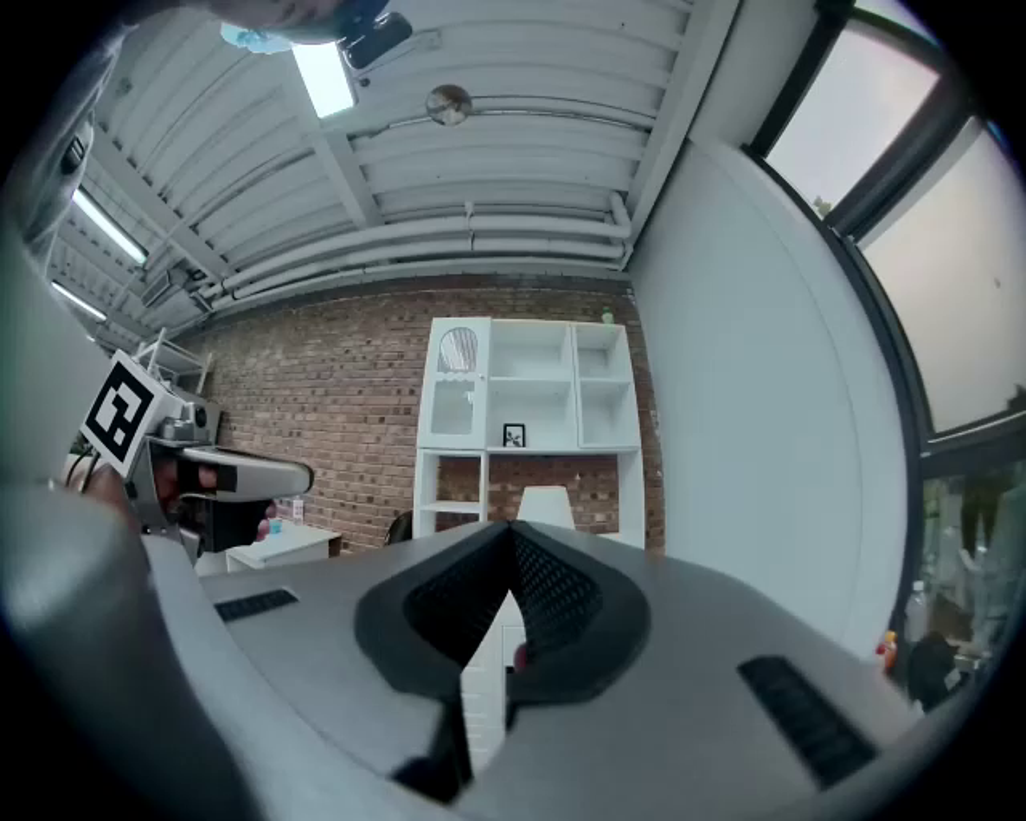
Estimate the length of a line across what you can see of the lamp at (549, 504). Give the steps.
Real size ≈ 17.0 cm
Edge pixels: (522, 500), (571, 508)
Size in pixels = √((571 - 522)² + (508 - 500)²) = 50 px
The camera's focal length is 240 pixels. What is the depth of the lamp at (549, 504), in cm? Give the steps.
Depth = focal length × real size / size in pixels = 240 × 17.0 / 50 = 81.6 cm
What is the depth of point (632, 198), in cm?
119.3
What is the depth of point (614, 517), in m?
1.215
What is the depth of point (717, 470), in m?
0.862
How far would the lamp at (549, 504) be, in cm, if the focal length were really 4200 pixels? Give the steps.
Depth = focal length × real size / size in pixels = 4200 × 17.0 / 50 = 1428.0 cm
